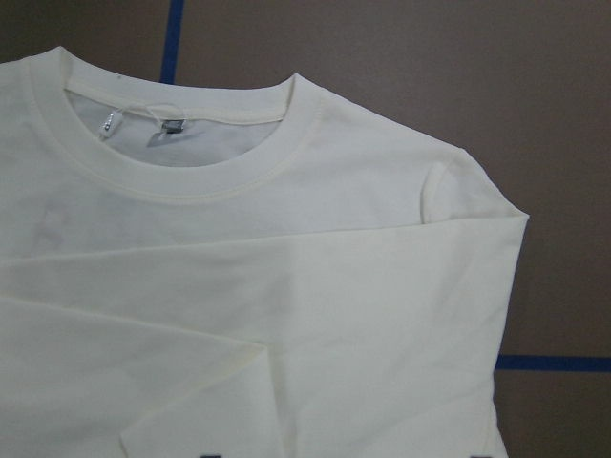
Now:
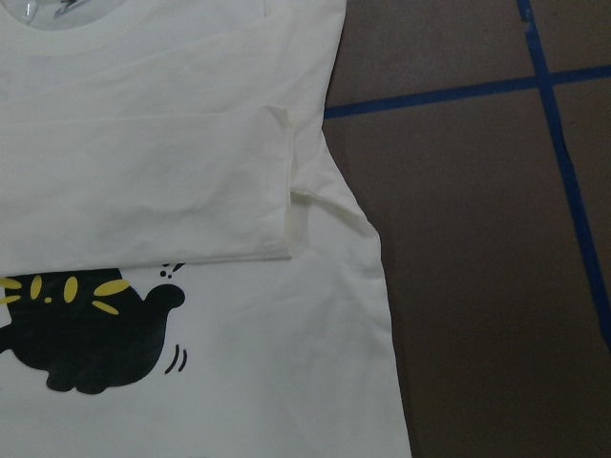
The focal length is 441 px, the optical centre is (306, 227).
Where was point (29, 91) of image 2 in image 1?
[97, 244]
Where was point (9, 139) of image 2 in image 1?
[58, 317]
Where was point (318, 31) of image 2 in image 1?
[483, 255]
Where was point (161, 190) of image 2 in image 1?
[285, 442]
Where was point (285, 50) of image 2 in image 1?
[447, 270]
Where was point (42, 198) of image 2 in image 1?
[104, 427]
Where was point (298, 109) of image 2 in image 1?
[464, 357]
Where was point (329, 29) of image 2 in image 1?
[496, 256]
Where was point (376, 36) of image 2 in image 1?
[544, 278]
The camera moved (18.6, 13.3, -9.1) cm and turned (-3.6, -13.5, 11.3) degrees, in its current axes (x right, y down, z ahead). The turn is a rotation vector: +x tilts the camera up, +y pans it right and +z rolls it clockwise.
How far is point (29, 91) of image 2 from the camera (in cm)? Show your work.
In image 1: (97, 244)
Lens distortion: small
Without the rotation = (97, 244) rotated by (3.6, 13.5, -11.3) degrees = (217, 244)
Disparity in x = 217 - 29 = 188 px
Pixels from centre = 217 - 306 = -89 px
Depth = (focal length · move right - pixels from centre · move ahead) / disparity = (441 · 18.6 - (-89) · (-9.1)) / 188 = (8202.6 - 809.9) / 188 = 7392.7 / 188 = 39.3 cm
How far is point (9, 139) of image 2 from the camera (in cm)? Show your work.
In image 1: (58, 317)
Lens distortion: small
Without the rotation = (58, 317) rotated by (3.6, 13.5, -11.3) degrees = (199, 314)
Disparity in x = 199 - 9 = 190 px
Pixels from centre = 199 - 306 = -107 px
Depth = (focal length · move right - pixels from centre · move ahead) / disparity = (441 · 18.6 - (-107) · (-9.1)) / 190 = (8202.6 - 973.7) / 190 = 7228.9 / 190 = 38.0 cm
